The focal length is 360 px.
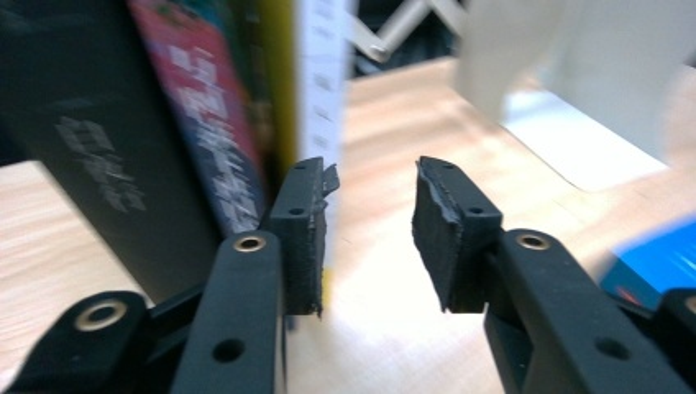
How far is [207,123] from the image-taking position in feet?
0.324

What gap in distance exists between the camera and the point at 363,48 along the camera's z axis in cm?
28.2

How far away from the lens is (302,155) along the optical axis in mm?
116

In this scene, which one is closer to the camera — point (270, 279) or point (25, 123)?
point (270, 279)

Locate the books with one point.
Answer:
[197, 123]

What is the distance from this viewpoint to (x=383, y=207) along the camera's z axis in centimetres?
25.4

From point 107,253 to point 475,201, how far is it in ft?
0.772

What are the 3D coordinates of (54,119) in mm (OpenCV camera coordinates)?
(-74, -20, 89)

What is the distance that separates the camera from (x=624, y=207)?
0.824 ft

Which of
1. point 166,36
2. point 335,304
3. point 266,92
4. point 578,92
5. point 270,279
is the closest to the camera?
point 270,279

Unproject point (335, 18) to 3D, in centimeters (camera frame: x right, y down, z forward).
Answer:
(-0.3, -4.9, 9.7)

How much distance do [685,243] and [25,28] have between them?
0.279 m

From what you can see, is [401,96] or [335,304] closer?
[335,304]

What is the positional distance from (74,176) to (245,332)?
85 millimetres

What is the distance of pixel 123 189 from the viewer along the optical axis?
0.354 feet

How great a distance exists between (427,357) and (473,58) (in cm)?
23.6

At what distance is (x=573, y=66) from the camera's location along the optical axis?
33.1 centimetres

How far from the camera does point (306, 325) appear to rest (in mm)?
191
